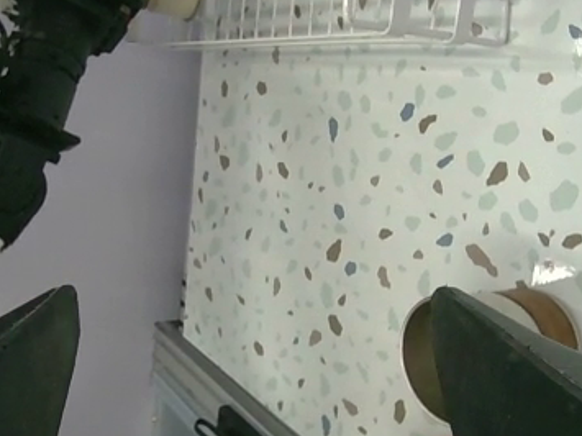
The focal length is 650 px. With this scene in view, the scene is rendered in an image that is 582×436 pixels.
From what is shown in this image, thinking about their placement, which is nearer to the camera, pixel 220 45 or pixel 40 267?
pixel 220 45

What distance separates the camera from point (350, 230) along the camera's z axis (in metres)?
0.565

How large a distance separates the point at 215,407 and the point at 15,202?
1.277 feet

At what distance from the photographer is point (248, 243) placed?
0.700m

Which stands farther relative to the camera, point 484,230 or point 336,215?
point 336,215

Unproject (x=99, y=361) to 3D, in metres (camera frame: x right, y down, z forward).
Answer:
(-0.258, 0.192, 0.850)

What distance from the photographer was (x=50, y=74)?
1.630 feet

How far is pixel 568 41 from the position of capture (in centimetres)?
39.7

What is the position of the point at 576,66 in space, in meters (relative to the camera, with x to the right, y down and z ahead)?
(0.170, -0.091, 0.394)

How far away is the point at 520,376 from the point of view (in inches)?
3.94

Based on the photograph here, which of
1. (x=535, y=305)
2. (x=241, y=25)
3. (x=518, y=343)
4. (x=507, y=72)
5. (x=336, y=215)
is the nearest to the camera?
(x=518, y=343)

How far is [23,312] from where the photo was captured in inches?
4.74

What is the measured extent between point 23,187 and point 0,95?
72mm

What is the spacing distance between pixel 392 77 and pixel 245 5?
0.237 m

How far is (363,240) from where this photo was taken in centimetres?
55.2

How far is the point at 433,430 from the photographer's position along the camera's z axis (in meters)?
0.497

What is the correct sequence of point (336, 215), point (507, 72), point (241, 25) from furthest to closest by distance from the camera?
point (241, 25)
point (336, 215)
point (507, 72)

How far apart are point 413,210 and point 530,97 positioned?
125mm

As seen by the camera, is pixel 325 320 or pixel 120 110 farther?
pixel 120 110

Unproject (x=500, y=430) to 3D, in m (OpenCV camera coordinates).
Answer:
(0.035, 0.035, 0.108)

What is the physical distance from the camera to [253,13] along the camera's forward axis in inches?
26.35

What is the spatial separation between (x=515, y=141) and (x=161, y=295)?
1.888 ft

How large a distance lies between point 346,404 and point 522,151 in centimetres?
27.8
